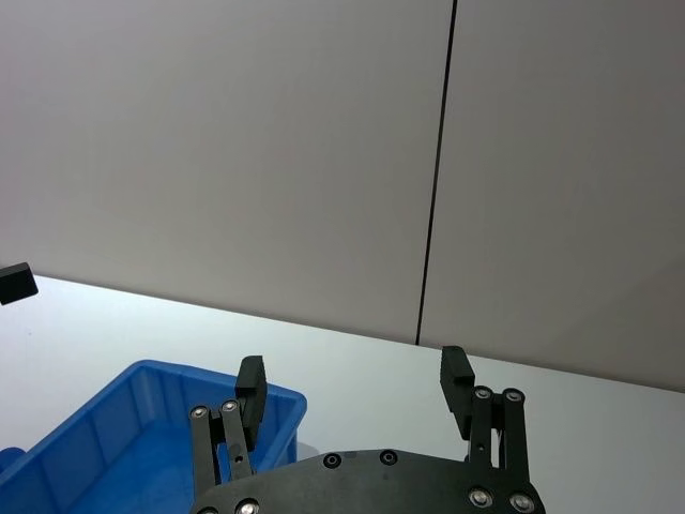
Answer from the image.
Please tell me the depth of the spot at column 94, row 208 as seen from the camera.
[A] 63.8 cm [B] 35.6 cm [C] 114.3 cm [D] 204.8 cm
A
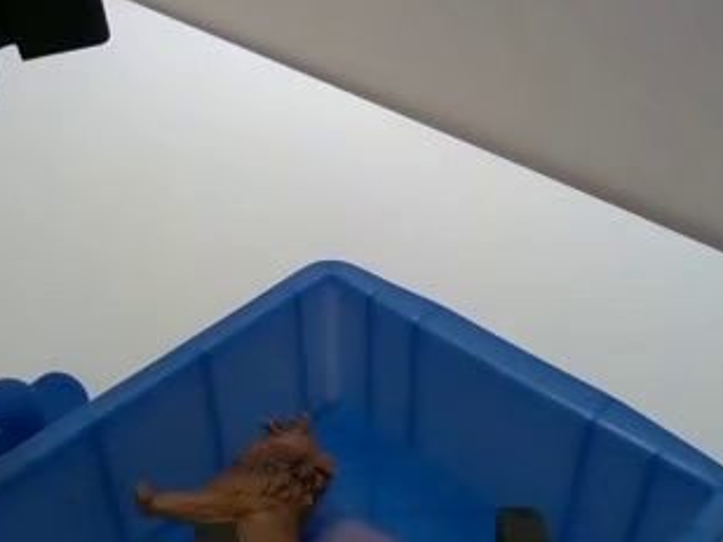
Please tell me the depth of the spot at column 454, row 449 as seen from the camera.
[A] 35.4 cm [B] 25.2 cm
A
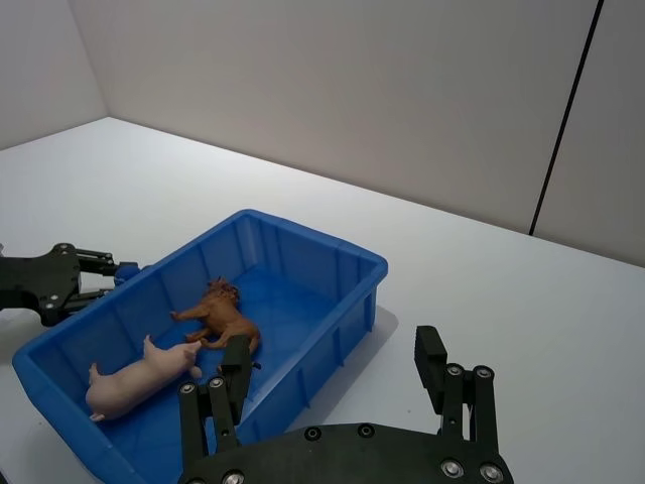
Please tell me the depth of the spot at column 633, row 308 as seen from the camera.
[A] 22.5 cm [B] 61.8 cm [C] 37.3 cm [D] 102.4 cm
C
